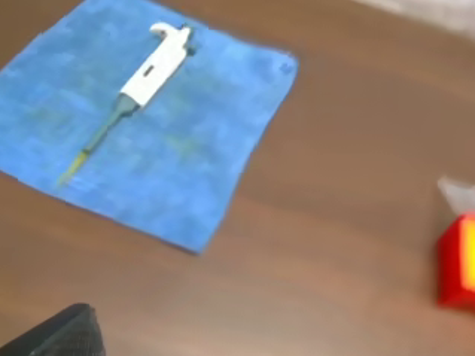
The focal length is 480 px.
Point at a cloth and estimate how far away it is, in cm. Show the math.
Position in the image: (157, 182)
Edge pixels: (11, 62), (248, 156)
Size in the image = sqrt((248 - 11)^2 + (156 - 62)^2) = 255 px
Actual size: about 29.2 cm
Distance from the camera = focal length * actual size / size in the image = 480 * 29.2 / 255 = 55.0 cm
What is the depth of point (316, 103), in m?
0.624
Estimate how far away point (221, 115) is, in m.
0.573
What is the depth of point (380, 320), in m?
0.478
